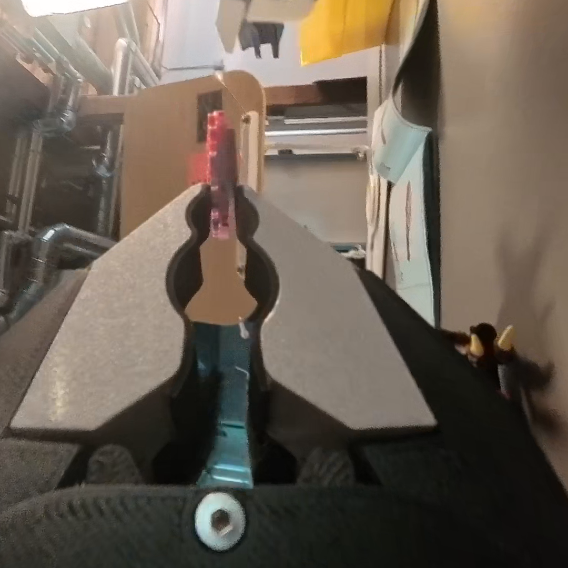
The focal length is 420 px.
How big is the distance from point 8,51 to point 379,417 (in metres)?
3.577

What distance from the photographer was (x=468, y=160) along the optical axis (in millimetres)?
220

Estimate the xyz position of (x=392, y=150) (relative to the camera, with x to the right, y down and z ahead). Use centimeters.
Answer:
(8.2, -10.8, 33.7)

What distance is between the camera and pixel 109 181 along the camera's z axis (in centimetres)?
358.5

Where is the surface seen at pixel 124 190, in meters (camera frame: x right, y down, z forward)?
(-0.247, -0.148, 0.608)

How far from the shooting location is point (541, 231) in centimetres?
15.3

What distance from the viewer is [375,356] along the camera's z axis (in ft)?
0.266

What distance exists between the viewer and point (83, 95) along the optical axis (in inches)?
125.03

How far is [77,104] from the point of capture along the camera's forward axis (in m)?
2.911

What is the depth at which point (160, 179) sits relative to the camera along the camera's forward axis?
584mm

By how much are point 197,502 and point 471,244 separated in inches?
7.73

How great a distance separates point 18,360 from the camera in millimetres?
71

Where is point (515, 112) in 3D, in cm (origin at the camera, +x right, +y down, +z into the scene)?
(8.6, -6.7, 16.8)

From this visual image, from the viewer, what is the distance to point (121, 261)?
0.094 meters
